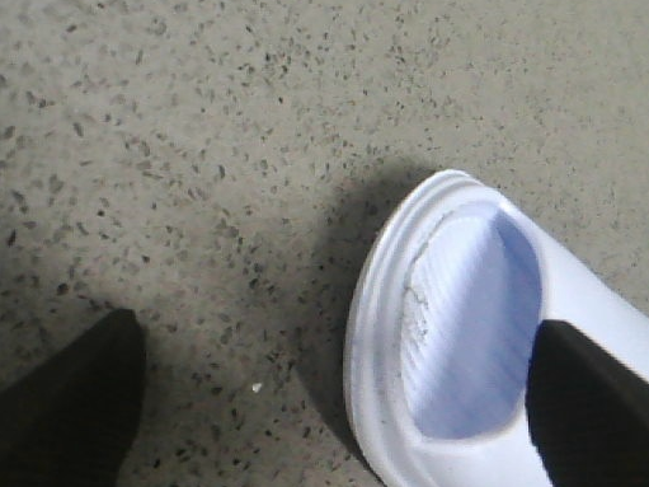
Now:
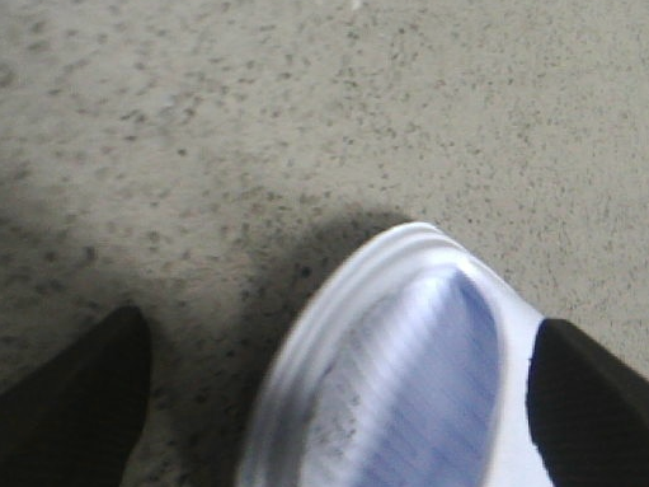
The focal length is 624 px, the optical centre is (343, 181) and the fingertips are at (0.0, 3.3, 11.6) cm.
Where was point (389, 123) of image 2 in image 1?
[431, 95]
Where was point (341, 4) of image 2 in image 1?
out of view
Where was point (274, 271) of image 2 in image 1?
[348, 206]
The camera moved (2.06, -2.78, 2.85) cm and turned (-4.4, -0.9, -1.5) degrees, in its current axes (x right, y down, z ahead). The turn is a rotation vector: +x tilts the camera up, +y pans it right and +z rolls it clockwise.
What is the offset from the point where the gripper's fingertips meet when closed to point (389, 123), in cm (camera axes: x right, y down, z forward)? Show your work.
Same point in image 1: (431, 95)
Lens distortion: small
With the camera's turn undone = (431, 95) rotated by (4.4, 0.9, 1.5) degrees = (445, 48)
Disparity in y = 48 − 123 = -75 px
Pixels from centre = 48 − 181 = -133 px
Depth = (focal length × move down − pixels from centre × move ahead) / disparity = (624 × (-2.78) − (-133) × 2.85) / (-75) = (-1734.72 − (-379.05)) / (-75) = -1355.67 / (-75) = 18.1 cm
Right of the camera = (x − centre x) × depth / focal length = (389 − 343) × 18.1 / 624 = 1.3 cm
Down from the camera = (y − centre y) × depth / focal length = (123 − 181) × 18.1 / 624 = -1.7 cm
Offset = (right, down, depth) − fingertips = (1.3, -1.7, 18.1) − (0.0, 3.3, 11.6) = (1.3, -5.0, 6.5) cm
Between the fingers? no
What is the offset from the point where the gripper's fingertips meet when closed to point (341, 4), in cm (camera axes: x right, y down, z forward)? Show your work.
Same point in image 1: out of view, so can't triangulate
Estimated depth ≈ 16.7 cm
Right of the camera = (x − centre x) × depth / focal length = (341 − 343) × 16.7 / 624 = -0.1 cm
Down from the camera = (y − centre y) × depth / focal length = (4 − 181) × 16.7 / 624 = -4.7 cm
Offset = (right, down, depth) − fingertips = (-0.1, -4.7, 16.7) − (0.0, 3.3, 11.6) = (-0.1, -8.0, 5.1) cm
Between the fingers? no
